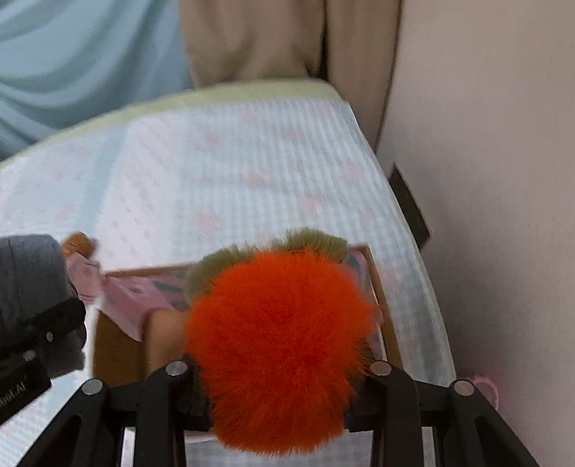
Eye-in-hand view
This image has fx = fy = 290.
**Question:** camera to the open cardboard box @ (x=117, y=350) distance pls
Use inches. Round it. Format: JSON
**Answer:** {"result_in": 11}

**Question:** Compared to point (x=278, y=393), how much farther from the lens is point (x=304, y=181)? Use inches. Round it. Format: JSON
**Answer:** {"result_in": 16}

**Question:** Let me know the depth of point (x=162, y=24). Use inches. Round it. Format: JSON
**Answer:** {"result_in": 26}

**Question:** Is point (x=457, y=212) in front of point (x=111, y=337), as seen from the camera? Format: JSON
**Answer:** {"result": false}

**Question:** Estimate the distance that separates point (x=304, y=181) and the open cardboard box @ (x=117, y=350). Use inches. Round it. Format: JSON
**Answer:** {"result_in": 15}

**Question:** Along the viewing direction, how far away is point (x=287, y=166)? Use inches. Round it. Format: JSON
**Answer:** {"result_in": 20}

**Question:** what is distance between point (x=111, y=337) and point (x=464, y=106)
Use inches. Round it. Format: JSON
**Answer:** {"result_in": 26}

